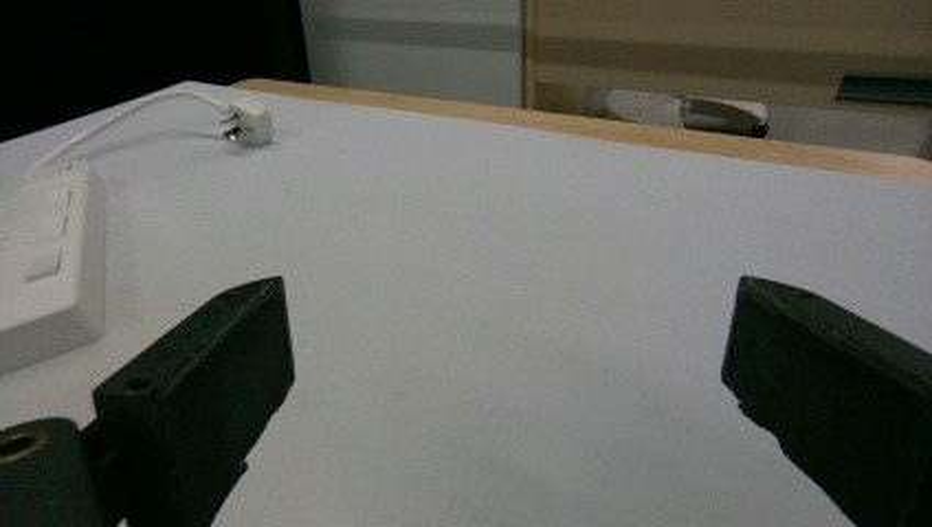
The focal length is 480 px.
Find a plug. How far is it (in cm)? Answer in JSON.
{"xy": [251, 117], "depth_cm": 41.1}
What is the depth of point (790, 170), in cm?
33.5
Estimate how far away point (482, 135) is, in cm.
41.9
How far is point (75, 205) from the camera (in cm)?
31.0
